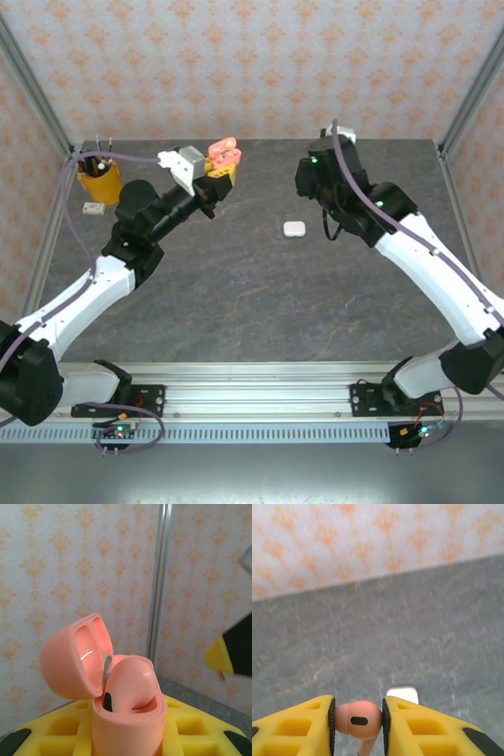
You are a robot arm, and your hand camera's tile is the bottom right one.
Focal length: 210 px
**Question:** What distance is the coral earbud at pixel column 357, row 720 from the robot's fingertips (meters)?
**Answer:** 0.01 meters.

